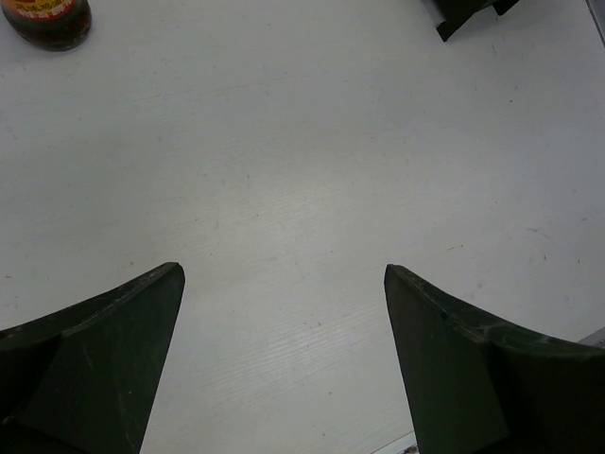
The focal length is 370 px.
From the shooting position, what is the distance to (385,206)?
15.47 inches

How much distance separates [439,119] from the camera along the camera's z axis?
425mm

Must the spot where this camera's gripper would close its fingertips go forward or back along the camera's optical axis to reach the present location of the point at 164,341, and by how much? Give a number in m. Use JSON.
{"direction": "back", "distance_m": 0.018}

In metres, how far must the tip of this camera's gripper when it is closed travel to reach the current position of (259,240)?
0.208

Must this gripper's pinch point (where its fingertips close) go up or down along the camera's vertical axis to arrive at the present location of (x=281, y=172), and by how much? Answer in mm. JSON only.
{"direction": "up", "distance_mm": 74}

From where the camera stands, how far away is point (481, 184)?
16.82 inches

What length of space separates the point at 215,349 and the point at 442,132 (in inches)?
13.31

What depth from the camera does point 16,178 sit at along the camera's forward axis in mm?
311

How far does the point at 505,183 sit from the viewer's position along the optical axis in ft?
1.430

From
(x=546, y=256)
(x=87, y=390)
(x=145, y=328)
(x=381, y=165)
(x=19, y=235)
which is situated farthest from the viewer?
(x=546, y=256)

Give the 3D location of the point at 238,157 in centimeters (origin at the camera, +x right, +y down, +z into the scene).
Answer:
(-5.5, -7.1, 36.1)

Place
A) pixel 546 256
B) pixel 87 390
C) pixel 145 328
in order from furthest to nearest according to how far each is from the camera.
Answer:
pixel 546 256 > pixel 145 328 > pixel 87 390

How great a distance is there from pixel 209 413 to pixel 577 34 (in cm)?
65.0

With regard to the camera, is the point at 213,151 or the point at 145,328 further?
the point at 213,151

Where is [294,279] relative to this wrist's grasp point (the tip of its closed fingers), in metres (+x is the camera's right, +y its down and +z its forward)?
(0.005, 0.030, 0.210)

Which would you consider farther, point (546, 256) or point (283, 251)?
point (546, 256)

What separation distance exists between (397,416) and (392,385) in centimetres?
3.1

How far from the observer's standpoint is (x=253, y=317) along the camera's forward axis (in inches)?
13.57

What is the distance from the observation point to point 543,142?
1.505 ft

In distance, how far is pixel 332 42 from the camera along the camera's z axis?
404mm

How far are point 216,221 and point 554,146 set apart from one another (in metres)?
0.428

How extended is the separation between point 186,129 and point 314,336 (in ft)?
0.763

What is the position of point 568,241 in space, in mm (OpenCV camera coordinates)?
(334, 13, 448)

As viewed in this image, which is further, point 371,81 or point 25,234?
point 371,81

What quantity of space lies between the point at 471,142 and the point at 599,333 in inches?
10.97

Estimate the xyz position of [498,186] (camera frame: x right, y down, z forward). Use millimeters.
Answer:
(239, -51, 433)

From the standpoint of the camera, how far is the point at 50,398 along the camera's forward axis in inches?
2.81
